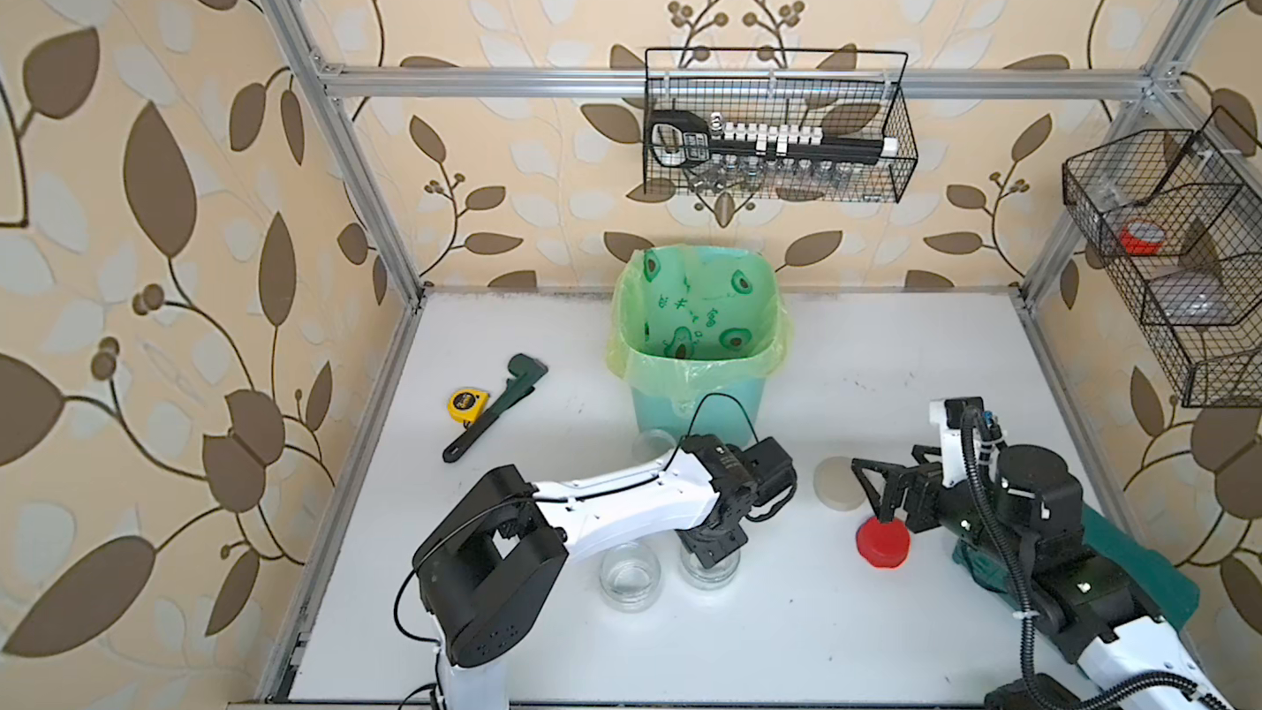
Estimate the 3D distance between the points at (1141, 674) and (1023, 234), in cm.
84.5
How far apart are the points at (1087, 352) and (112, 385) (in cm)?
134.9
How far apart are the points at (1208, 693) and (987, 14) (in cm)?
80.8
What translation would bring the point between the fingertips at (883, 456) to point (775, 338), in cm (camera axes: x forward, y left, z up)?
4.7, 12.1, 14.0
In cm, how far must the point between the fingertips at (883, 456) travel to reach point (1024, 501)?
21.1
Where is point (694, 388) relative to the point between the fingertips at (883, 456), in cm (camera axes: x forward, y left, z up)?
3.4, 22.3, 7.9
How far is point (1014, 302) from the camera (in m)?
1.218
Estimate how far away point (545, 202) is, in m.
1.111
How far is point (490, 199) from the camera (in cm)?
111.1
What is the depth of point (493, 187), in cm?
109.4
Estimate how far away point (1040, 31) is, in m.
0.884
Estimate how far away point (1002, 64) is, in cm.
92.5
